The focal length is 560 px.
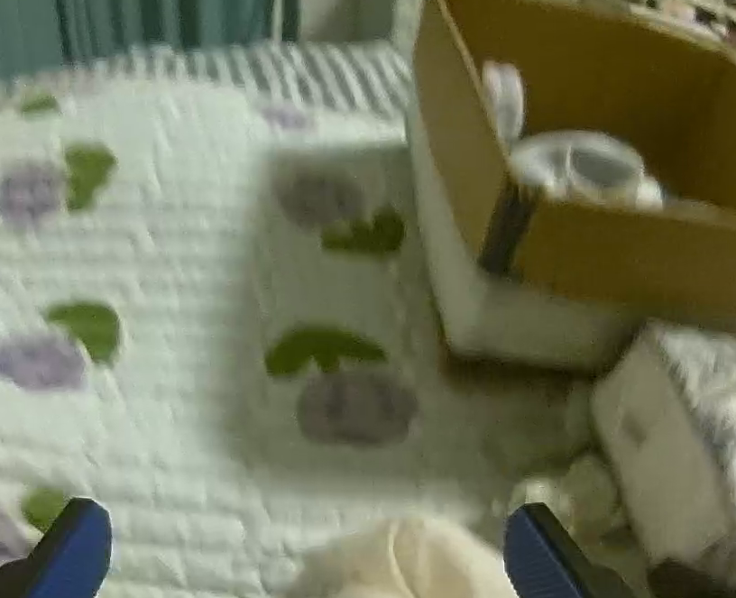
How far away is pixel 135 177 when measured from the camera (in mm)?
279

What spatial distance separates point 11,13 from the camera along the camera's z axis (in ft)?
4.163

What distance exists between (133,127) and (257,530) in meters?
0.234

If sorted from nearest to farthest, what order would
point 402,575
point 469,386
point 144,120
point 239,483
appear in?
point 402,575
point 239,483
point 469,386
point 144,120

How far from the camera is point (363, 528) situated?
7.34 inches

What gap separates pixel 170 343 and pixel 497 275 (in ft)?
0.460

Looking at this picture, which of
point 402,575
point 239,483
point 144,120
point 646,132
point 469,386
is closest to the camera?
point 402,575

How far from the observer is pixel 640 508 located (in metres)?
0.179

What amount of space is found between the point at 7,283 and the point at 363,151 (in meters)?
0.218

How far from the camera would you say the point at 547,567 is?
94mm

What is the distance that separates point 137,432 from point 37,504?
0.049m

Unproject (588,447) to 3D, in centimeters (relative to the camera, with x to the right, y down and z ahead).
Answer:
(9.8, 6.2, 22.4)

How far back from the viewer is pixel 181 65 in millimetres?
430

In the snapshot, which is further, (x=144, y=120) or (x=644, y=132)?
(x=644, y=132)

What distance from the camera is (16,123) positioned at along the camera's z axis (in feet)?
0.890

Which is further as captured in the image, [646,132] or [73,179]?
[646,132]

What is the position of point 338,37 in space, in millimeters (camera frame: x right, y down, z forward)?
(-88, -998, 1954)

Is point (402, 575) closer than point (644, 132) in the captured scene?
Yes

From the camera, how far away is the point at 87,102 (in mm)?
291

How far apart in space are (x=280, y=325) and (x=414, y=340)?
0.207ft

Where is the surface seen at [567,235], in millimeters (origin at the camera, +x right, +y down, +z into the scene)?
(69, -23, 182)

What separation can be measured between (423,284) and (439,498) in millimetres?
118

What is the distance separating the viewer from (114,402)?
20.3 centimetres
